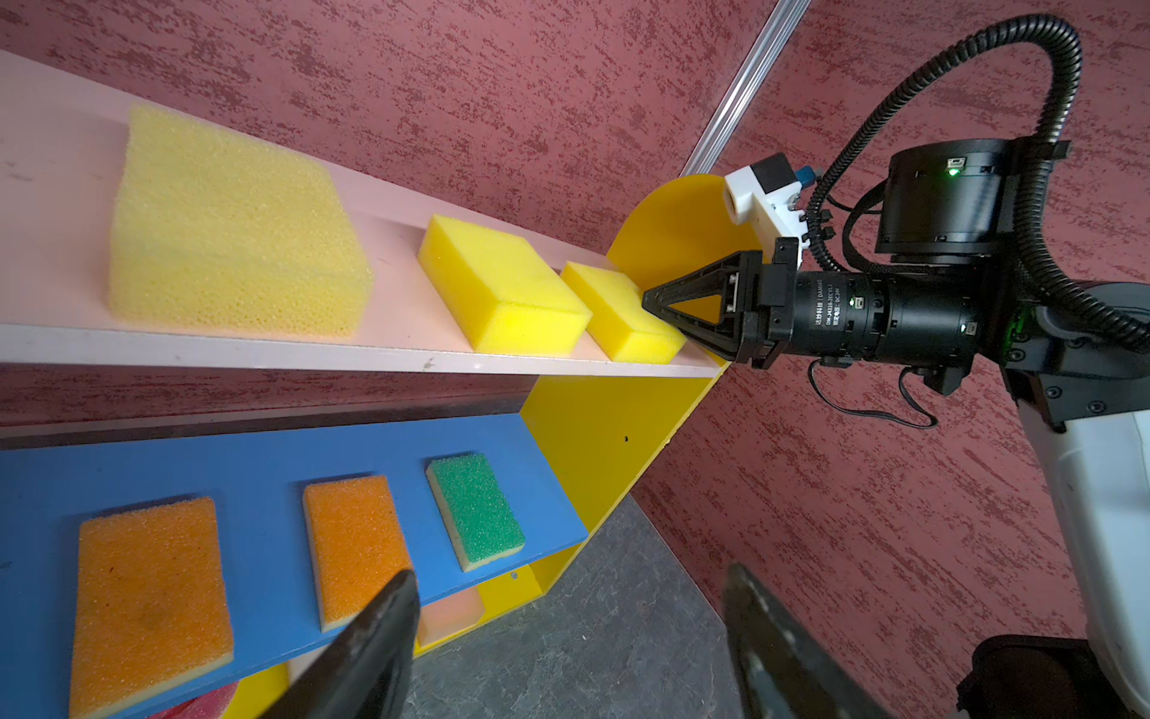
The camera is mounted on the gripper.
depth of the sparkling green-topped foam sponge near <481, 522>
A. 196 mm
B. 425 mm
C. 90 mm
B
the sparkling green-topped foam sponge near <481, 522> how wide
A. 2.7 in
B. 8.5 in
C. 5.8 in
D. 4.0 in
A
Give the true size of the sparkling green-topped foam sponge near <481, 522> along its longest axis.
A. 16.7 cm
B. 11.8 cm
B
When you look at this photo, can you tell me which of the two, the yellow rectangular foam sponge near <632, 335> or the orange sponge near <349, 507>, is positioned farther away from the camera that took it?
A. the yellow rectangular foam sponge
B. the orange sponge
B
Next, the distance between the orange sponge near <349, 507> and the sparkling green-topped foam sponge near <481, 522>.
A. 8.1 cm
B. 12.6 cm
B
